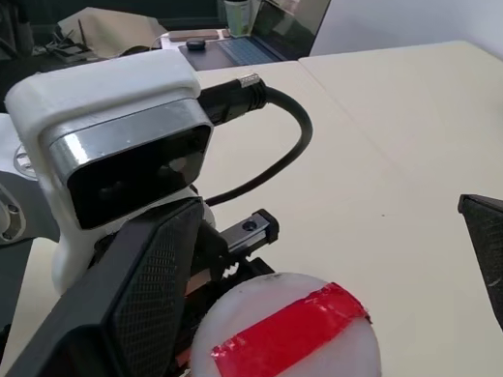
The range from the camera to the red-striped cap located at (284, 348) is 9 cm.
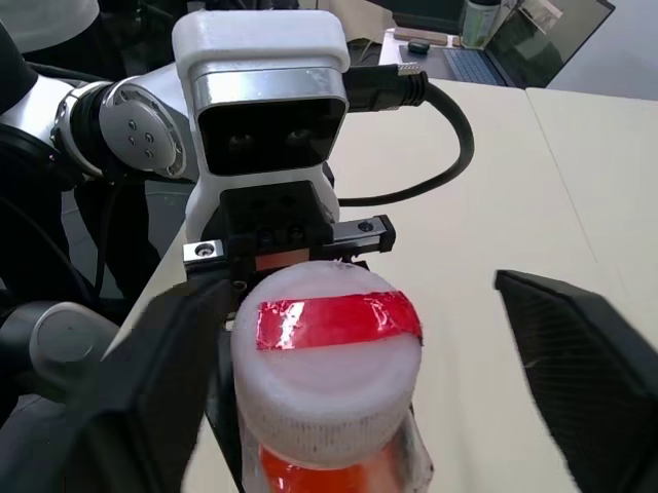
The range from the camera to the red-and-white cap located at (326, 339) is 9 cm.
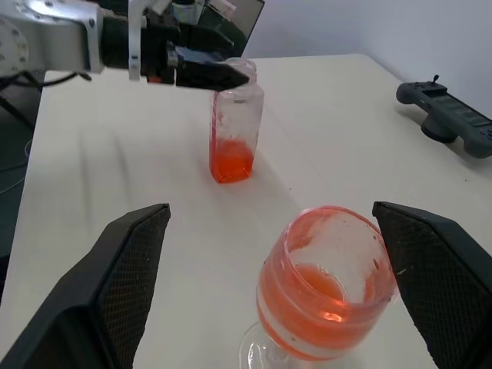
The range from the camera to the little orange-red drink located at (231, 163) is 39 cm.
